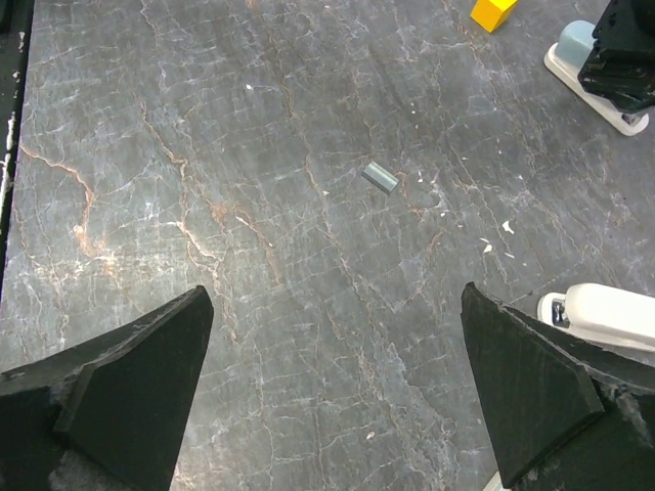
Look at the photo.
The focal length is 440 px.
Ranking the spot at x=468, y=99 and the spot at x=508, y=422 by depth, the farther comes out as the spot at x=468, y=99.
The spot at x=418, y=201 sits 33.3 centimetres from the camera.
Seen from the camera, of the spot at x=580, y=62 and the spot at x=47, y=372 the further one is the spot at x=580, y=62.
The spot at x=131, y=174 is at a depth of 31.4 centimetres.
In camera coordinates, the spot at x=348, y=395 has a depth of 28.6 centimetres.
